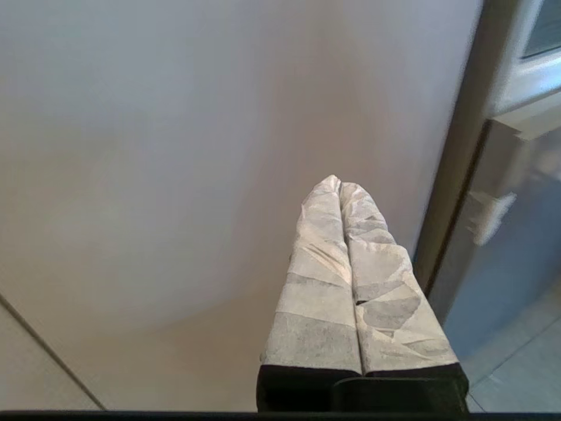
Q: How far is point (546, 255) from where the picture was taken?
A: 32.9 inches
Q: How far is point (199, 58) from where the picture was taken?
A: 11.3 inches
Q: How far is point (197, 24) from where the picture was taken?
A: 10.7 inches
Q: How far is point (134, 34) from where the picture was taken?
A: 10.1 inches
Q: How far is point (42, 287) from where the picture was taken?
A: 13.1 inches
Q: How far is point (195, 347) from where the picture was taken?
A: 19.3 inches
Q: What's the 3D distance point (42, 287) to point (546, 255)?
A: 37.9 inches
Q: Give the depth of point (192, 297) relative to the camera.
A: 17.0 inches
